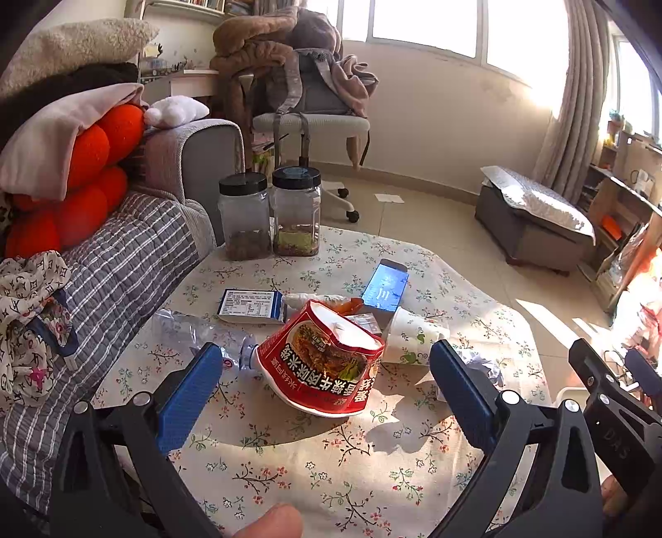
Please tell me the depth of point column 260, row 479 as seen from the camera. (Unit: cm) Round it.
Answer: Around 19 centimeters
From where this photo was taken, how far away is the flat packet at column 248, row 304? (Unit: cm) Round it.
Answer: Around 37 centimeters
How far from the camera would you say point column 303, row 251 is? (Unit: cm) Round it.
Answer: Around 50 centimeters
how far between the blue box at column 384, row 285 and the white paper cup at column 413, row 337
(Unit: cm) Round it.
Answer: Around 11 centimeters
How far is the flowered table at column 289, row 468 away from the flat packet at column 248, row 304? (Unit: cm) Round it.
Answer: Around 24 centimeters
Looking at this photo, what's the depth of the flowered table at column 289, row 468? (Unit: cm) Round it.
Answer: Around 21 centimeters
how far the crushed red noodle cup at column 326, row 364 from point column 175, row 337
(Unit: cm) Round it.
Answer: Around 25 centimeters
